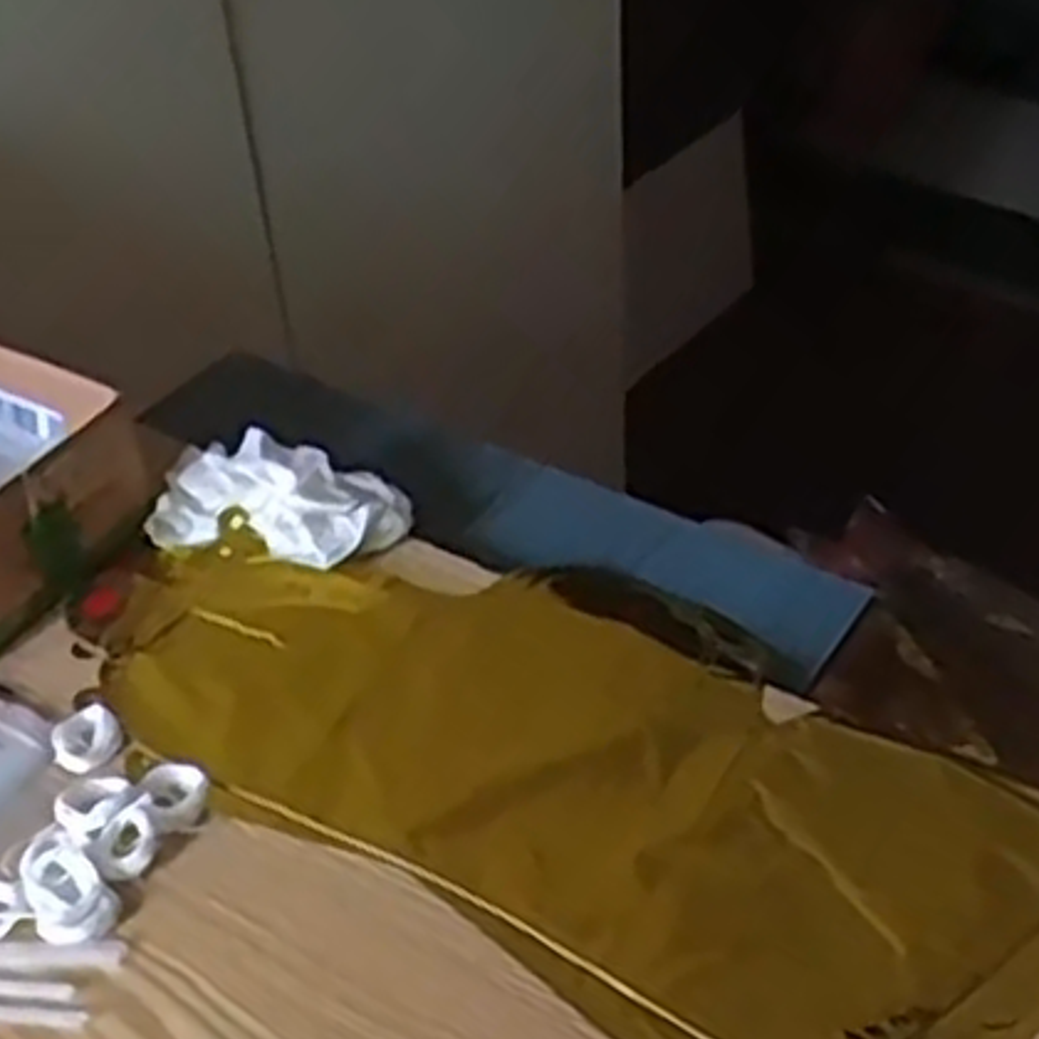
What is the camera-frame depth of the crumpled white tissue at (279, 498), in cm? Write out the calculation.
Opposite edges: (159, 495), (412, 526)
True span parallel to the image plane ≈ 11.6 cm
Span in pixels = √((412 − 159)² + (526 − 495)²) = 255 px
Focal length ≈ 1440 px
Distance from the camera = focal length × true span / span in pixels = 1440 × 11.6 / 255 = 65.5 cm
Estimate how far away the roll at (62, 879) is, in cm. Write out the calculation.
Opposite edges: (34, 836), (108, 935)
True span parallel to the image plane ≈ 4.5 cm
Span in pixels = √((108 − 34)² + (935 − 836)²) = 124 px
Distance from the camera = focal length × true span / span in pixels = 1440 × 4.5 / 124 = 52.3 cm
